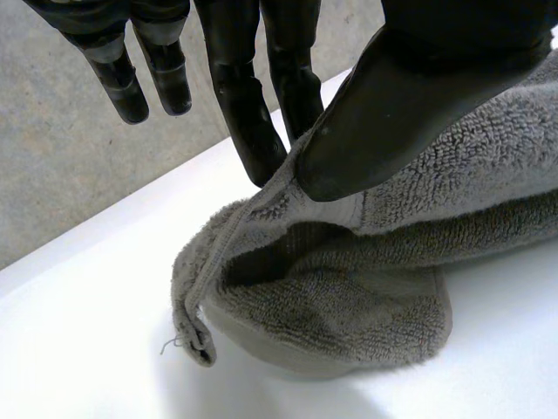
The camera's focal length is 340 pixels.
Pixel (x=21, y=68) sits 53 centimetres from the camera.
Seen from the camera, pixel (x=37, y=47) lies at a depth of 53 centimetres.
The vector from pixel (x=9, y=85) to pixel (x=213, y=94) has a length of 34 centimetres.
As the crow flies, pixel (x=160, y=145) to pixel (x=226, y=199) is 24 centimetres.
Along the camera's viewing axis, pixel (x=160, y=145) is 67 centimetres out.
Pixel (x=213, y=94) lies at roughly 70 centimetres from the camera.
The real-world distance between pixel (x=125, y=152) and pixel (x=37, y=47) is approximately 20 centimetres.
